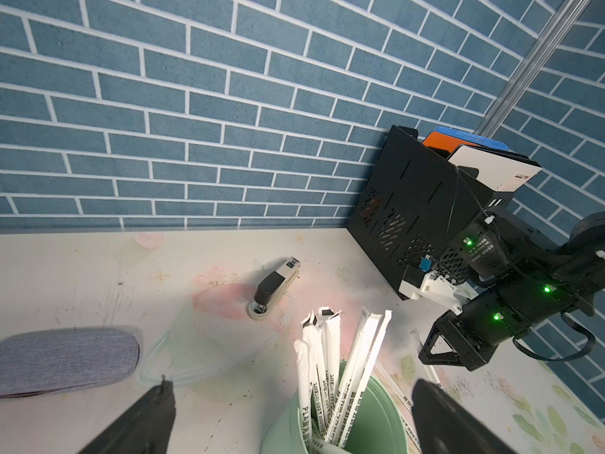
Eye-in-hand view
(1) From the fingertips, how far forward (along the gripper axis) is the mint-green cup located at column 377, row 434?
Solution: 76 mm.
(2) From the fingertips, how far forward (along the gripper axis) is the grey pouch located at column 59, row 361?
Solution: 146 mm.
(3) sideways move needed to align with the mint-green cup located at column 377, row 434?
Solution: Right: 81 mm.
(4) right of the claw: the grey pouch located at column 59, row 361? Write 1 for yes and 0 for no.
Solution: 0
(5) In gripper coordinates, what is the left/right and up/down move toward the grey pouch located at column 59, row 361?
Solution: Left: 274 mm; down: 163 mm.
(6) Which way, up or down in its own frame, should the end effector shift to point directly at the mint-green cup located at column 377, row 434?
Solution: Down.
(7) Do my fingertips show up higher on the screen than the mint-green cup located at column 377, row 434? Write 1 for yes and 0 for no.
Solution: 1.
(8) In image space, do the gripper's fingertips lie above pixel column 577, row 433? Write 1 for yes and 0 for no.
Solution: 1.
